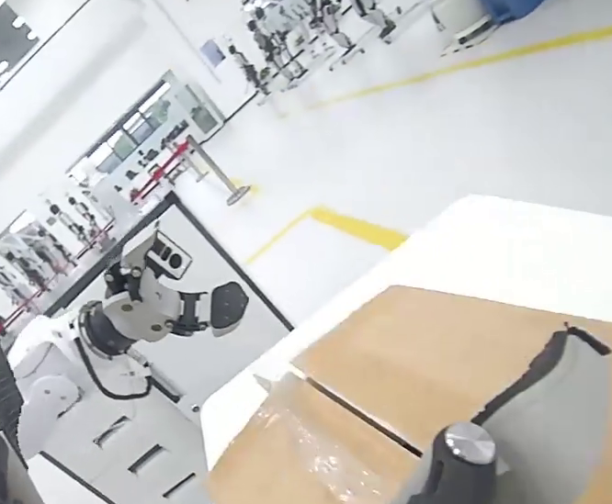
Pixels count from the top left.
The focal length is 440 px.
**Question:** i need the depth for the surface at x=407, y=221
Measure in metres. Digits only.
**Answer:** 2.004

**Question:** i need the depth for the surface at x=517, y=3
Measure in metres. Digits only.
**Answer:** 2.878

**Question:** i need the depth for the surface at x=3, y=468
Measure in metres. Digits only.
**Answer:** 0.068

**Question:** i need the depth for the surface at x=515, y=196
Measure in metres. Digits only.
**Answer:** 1.762

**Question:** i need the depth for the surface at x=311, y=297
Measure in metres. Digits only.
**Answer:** 1.975

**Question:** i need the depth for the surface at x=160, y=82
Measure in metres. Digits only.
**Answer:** 5.032

